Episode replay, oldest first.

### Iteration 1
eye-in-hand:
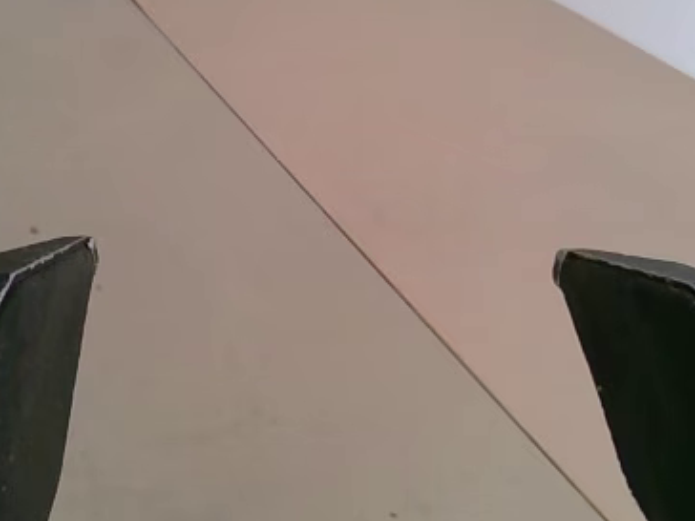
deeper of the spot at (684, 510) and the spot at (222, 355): spot at (222, 355)
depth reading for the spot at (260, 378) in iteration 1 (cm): 32.6

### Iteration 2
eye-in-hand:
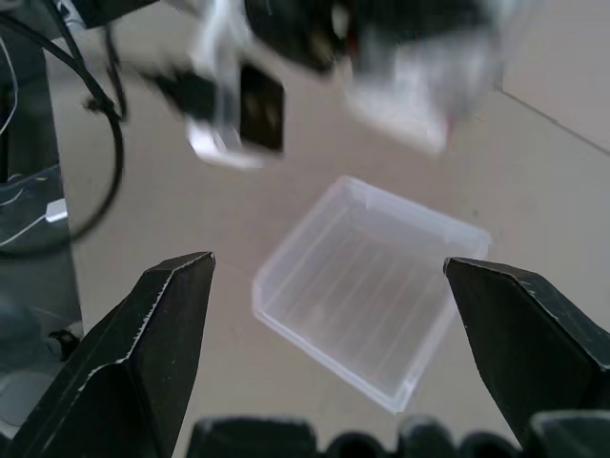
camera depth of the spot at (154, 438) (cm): 6.5
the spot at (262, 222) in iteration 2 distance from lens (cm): 29.9
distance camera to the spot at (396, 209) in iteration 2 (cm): 28.0
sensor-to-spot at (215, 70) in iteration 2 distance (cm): 16.2
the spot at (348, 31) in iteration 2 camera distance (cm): 15.4
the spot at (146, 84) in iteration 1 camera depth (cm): 50.5
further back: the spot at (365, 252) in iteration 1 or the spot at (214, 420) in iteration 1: spot at (365, 252) in iteration 1
